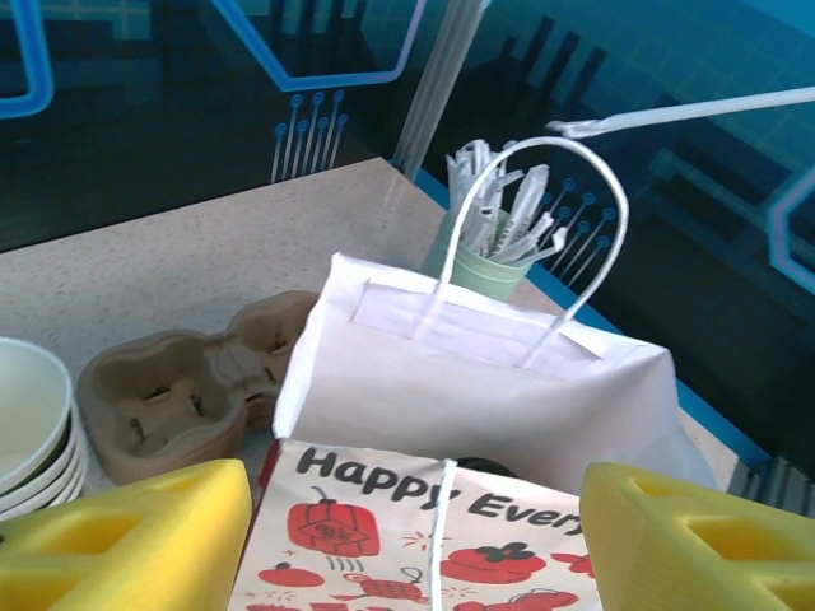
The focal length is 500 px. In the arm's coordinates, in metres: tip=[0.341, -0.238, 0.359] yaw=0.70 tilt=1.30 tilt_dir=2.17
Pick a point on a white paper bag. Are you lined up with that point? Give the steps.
White paper bag: pixel (471, 383)
Going straight down, the gripper lands: below the picture
Gap right in the picture ≈ 0.094 m
Gap up in the picture ≈ 0.159 m
Picture right, in the arm's axes = (cos(yaw), sin(yaw)) = (cos(0.70), sin(0.70)) = (0.765, 0.644)
Picture up, in the arm's axes = (-sin(yaw), cos(yaw)) = (-0.644, 0.765)
Move = gap right × picture right + gap up × picture up = 0.094 × (0.765, 0.644) + 0.159 × (-0.644, 0.765) = (-0.030, 0.182) m
Target = tip + move = (0.341, -0.238) + (-0.030, 0.182) = (0.311, -0.056) m
Length of the move = √((-0.030)² + 0.182²) = 0.184 m
Lined up (within 0.02 m)? 0.184 ≥ 0.02, so no
